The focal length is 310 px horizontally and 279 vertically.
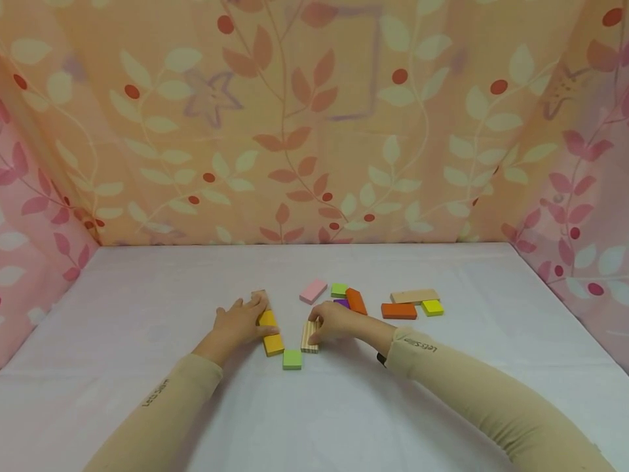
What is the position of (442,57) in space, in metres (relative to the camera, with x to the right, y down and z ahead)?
(0.197, -0.305, 0.485)

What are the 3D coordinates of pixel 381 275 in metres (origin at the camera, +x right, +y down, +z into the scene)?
(0.143, 0.094, 0.668)

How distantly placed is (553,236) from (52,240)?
1.003 metres

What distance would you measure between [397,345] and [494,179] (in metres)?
0.514

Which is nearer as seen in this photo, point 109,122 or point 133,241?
point 109,122

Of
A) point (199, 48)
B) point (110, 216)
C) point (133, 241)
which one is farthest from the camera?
point (133, 241)

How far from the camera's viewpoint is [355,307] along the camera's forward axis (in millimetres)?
572

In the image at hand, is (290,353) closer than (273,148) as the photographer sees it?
Yes

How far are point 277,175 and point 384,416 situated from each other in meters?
0.497

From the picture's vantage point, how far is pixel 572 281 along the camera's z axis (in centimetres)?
60.4

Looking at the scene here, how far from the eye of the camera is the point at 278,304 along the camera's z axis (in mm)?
587

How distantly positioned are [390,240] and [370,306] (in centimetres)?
23.1

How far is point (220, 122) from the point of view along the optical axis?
0.542m

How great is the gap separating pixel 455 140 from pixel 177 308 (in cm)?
64.6

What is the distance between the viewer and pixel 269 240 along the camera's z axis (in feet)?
2.486

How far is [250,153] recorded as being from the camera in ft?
1.948

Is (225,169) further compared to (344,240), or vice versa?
(344,240)

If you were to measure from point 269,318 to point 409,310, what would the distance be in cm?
26.6

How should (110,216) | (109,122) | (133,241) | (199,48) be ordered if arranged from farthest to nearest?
(133,241)
(110,216)
(109,122)
(199,48)

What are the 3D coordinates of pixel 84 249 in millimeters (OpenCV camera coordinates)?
(-530, 34, 679)

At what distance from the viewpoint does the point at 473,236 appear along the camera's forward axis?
0.782 meters

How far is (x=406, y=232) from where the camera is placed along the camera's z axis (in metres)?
0.752

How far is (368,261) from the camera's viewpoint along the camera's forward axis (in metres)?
0.714
